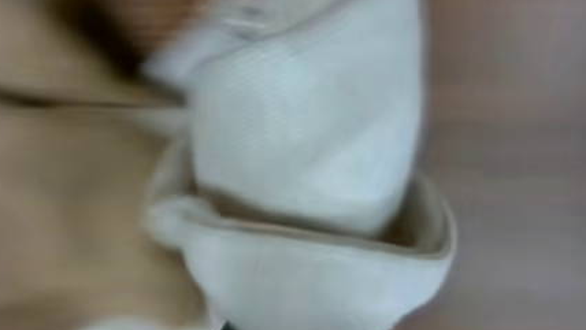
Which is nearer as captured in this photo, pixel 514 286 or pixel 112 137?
pixel 112 137

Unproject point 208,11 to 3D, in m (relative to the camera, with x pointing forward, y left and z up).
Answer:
(0.125, 0.024, 0.044)

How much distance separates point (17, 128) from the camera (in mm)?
132

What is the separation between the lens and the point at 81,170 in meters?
0.136

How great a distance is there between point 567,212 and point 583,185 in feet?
0.038

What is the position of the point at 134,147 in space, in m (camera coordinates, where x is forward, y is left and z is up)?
(0.133, 0.047, 0.006)

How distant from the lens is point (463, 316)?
0.176m

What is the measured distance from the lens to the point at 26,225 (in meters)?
0.139

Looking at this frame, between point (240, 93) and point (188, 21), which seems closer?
point (240, 93)

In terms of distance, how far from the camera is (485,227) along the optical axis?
16.2 cm

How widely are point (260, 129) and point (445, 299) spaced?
0.121 m

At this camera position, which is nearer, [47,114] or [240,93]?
[240,93]

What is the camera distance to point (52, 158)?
0.441 ft

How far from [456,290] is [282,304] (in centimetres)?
12.0

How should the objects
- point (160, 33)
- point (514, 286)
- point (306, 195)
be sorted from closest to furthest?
point (306, 195), point (160, 33), point (514, 286)

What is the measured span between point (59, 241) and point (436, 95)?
5.02 inches

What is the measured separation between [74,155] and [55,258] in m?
0.034

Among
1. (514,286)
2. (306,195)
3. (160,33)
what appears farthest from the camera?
(514,286)

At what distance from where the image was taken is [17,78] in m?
0.126

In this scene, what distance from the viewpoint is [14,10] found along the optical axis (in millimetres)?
120

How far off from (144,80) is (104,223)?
47 millimetres

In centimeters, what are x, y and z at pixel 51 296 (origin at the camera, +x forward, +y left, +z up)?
(14.5, 7.6, -4.1)

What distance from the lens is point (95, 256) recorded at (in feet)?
0.466
